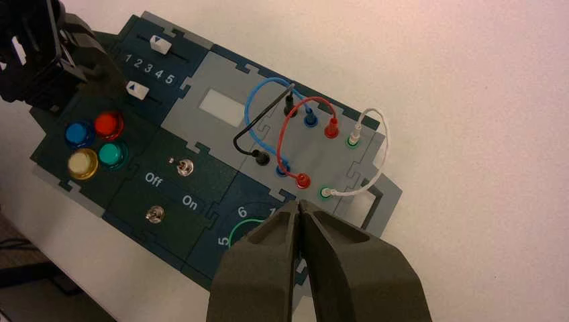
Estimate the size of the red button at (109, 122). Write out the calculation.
Actual size: about 2.9 cm
Edges: (109, 112), (109, 140)
Apparent size = 140 - 112 = 28 px
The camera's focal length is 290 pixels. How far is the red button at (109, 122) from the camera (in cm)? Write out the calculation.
Depth = focal length * actual size / apparent size = 290 * 2.9 / 28 = 30.0 cm
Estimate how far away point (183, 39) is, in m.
0.32
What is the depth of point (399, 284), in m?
0.07
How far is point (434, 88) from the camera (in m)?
0.37
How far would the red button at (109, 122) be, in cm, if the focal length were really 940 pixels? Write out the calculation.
Depth = focal length * actual size / apparent size = 940 * 2.9 / 28 = 97.4 cm
